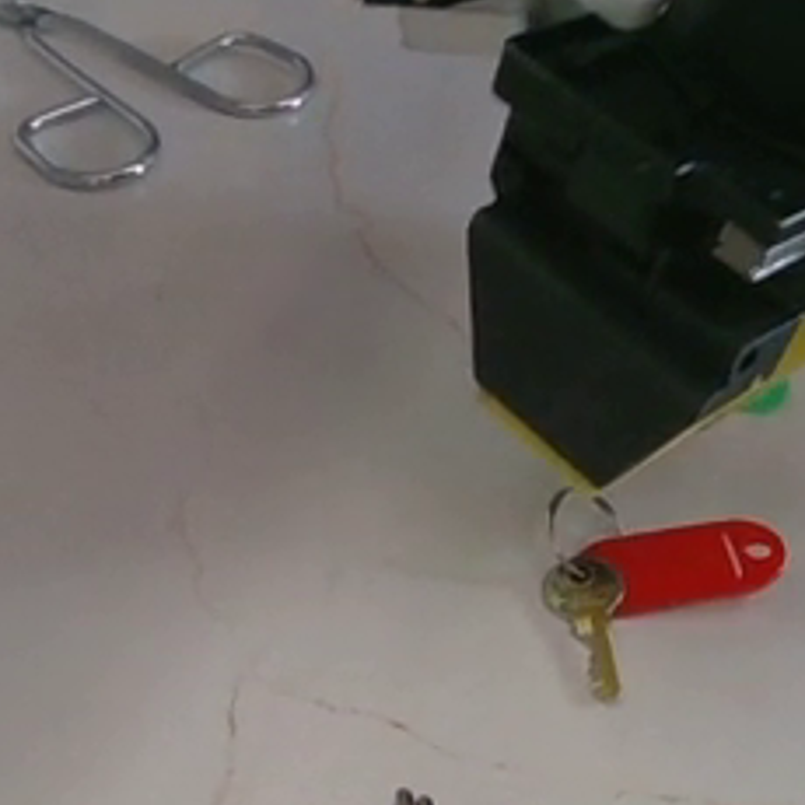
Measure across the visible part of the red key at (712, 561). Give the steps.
Real size ~ 4.0 cm
Opposite edges: (621, 575), (787, 550)
Size in pixels = sqrt((787 - 621)**2 + (575 - 550)**2) = 168 px
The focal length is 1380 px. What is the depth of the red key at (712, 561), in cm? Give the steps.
Distance = focal length * real size / size in pixels = 1380 * 4.0 / 168 = 32.9 cm
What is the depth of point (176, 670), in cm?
29.5
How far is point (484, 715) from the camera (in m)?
0.291
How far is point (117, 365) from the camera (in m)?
0.362
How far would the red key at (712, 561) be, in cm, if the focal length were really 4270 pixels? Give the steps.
Distance = focal length * real size / size in pixels = 4270 * 4.0 / 168 = 101.7 cm
